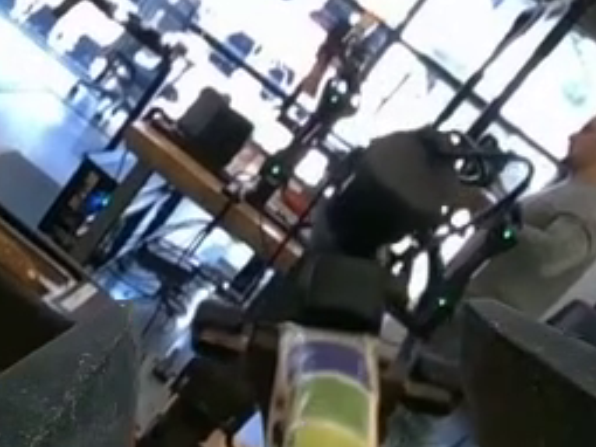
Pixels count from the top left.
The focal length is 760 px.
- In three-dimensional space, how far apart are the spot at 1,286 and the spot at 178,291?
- 281.3 cm
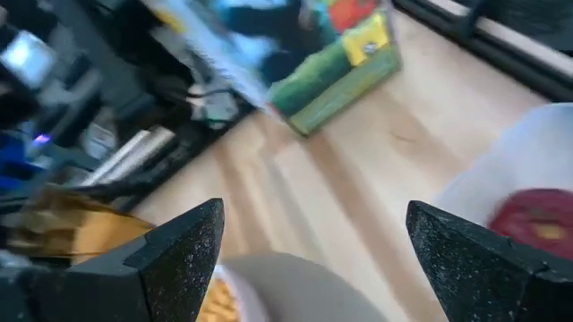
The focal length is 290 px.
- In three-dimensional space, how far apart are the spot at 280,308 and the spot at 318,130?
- 23.2 cm
